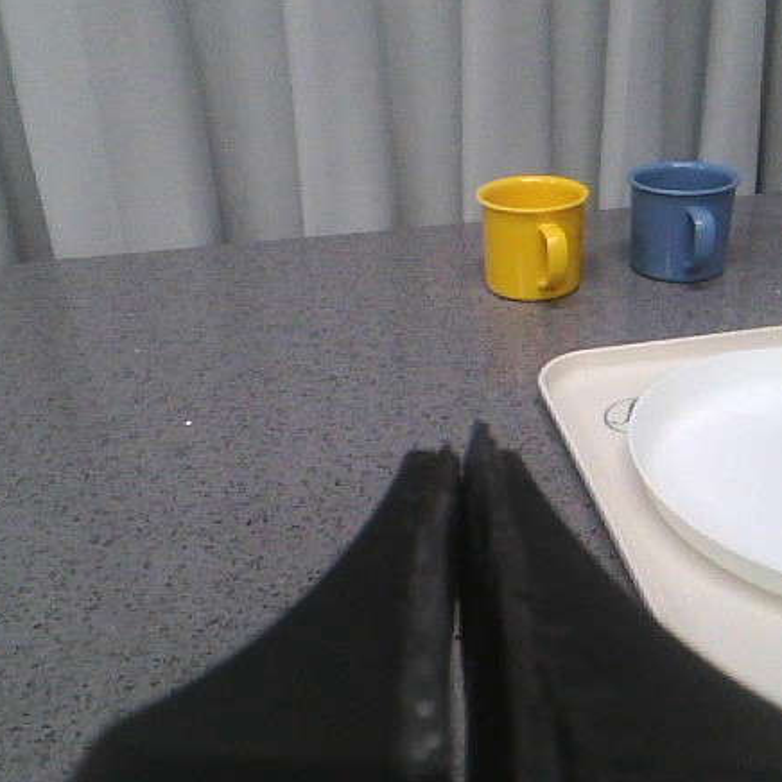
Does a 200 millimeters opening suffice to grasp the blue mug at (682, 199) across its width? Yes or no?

Yes

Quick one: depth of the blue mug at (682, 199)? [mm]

581 millimeters

